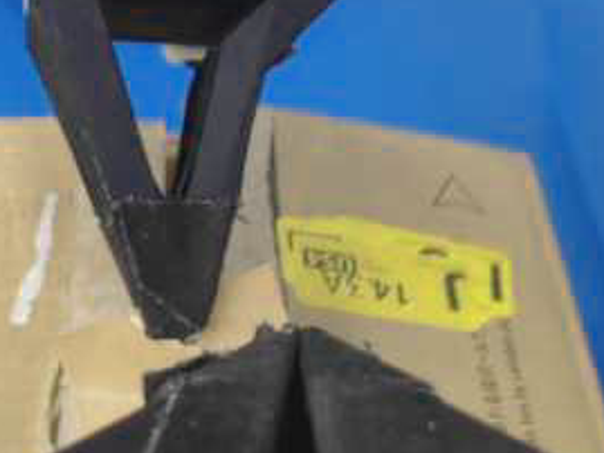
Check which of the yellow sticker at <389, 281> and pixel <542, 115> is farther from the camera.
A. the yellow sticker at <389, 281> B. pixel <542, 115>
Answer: B. pixel <542, 115>
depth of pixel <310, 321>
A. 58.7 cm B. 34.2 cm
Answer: B. 34.2 cm
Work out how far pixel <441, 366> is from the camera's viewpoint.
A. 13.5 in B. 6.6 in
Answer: A. 13.5 in
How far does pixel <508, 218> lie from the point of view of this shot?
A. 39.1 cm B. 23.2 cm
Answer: A. 39.1 cm
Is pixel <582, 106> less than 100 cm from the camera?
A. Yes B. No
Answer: A. Yes
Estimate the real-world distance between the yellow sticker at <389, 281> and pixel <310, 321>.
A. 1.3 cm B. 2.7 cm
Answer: B. 2.7 cm
